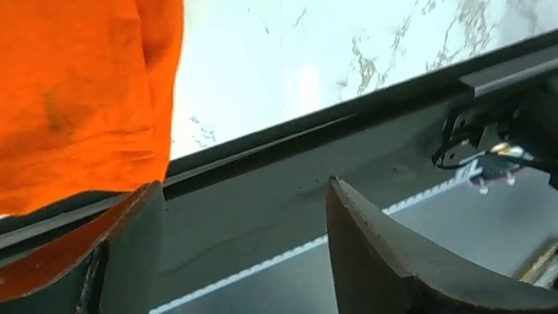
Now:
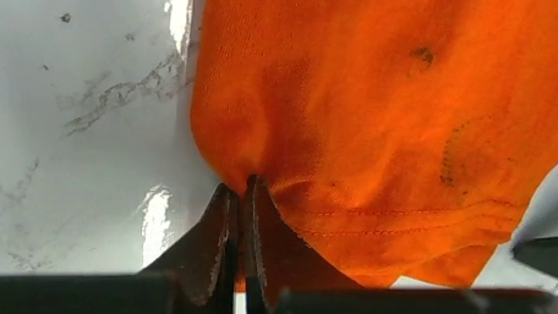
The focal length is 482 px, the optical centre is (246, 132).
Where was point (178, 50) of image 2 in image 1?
out of view
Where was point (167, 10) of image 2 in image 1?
out of view
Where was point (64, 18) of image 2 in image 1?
out of view
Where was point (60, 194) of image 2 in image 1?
out of view
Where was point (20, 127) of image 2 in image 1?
out of view
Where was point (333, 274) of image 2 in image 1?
on the gripper
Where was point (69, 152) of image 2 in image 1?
out of view
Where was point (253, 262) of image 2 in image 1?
on the gripper
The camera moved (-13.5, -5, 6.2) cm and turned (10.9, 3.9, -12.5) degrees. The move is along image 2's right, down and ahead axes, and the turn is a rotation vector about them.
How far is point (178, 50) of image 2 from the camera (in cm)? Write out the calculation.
Same point in image 1: out of view, so can't triangulate
Depth ≈ 12.0 cm
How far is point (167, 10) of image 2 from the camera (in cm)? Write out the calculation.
Same point in image 1: out of view, so can't triangulate
Depth ≈ 11.4 cm
